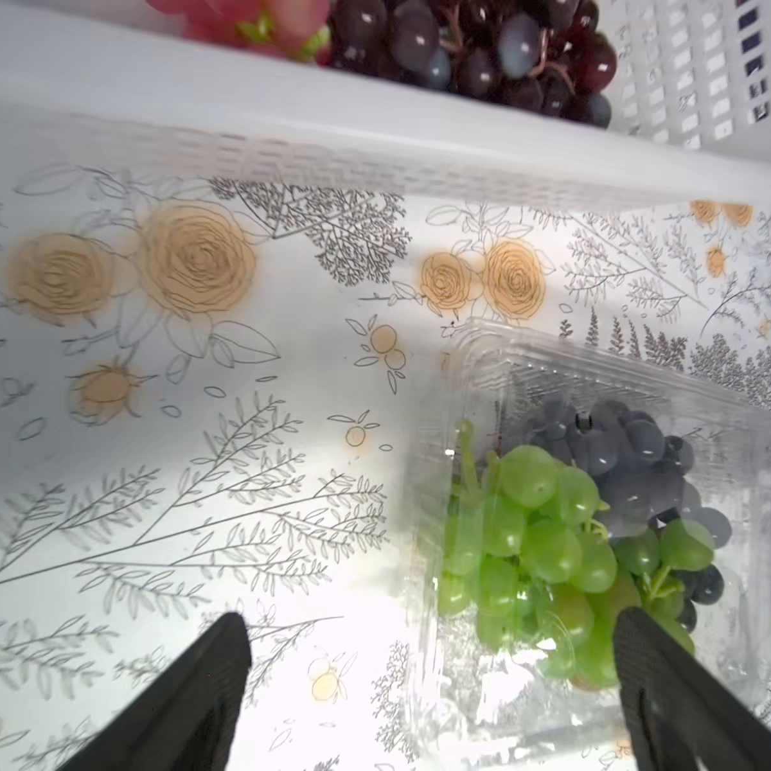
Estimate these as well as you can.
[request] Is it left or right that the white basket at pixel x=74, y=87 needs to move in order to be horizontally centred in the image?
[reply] Right
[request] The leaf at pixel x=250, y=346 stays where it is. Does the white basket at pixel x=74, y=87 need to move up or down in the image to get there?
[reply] Down
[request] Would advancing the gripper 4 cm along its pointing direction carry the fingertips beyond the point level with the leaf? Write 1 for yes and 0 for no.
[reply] 0
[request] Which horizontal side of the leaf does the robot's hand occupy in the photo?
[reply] Right
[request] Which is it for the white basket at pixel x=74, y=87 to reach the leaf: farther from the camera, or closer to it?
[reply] Farther
